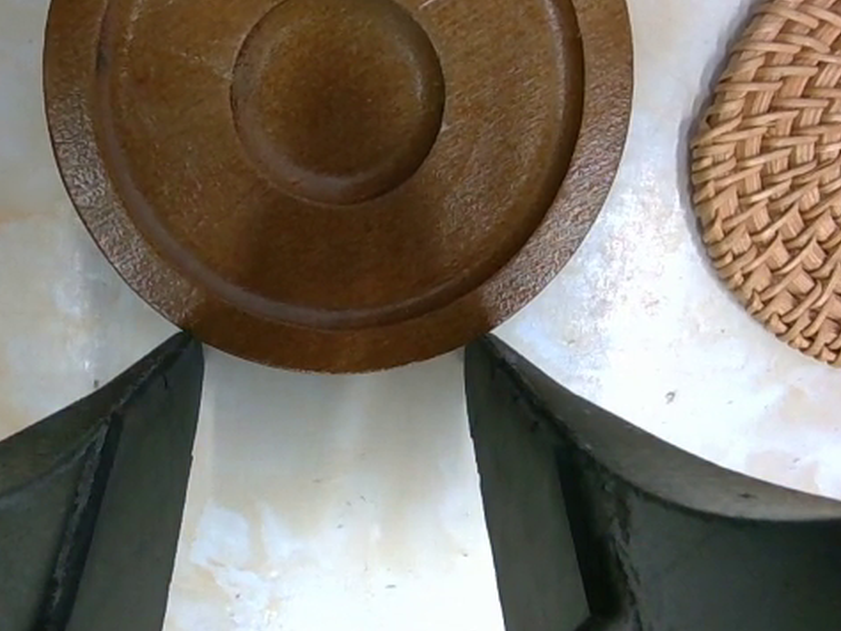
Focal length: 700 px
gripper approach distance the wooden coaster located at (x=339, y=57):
3 cm
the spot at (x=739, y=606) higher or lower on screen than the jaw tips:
lower
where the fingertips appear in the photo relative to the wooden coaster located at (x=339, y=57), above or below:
below
